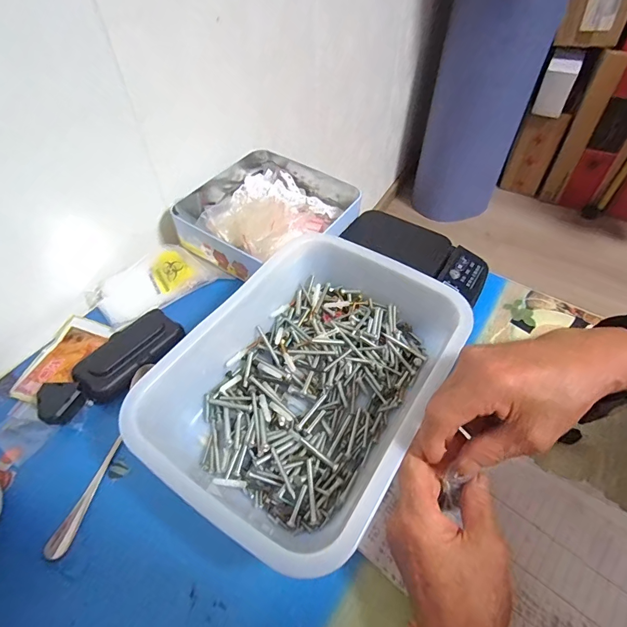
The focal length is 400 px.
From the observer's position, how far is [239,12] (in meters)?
0.493

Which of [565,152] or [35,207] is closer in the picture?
[35,207]

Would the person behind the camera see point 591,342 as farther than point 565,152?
No

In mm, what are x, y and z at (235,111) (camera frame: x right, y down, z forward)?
(-110, -284, 560)

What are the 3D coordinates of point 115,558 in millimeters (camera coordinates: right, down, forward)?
(-157, 194, 316)

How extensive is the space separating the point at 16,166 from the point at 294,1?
443 millimetres

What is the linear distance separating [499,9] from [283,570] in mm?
1298

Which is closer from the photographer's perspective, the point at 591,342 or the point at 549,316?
the point at 591,342

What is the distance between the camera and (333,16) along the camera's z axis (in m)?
0.684

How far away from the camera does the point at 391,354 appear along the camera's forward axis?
40.8cm

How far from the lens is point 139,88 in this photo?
0.426m

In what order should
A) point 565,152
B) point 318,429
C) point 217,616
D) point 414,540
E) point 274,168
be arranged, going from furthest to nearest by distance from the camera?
point 565,152, point 274,168, point 318,429, point 217,616, point 414,540

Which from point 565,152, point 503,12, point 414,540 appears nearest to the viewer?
point 414,540

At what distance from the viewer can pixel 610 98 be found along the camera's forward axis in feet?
3.658

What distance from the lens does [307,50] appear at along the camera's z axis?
655 mm

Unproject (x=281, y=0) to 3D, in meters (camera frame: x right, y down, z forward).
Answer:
(-0.044, -0.431, 0.549)

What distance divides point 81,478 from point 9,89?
36.2 cm

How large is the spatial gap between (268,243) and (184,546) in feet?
1.017

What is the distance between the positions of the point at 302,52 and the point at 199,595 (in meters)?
0.724

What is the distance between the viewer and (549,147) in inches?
51.23

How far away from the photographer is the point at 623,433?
36.6 cm

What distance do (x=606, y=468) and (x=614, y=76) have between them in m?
1.210

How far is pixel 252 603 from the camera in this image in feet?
0.958
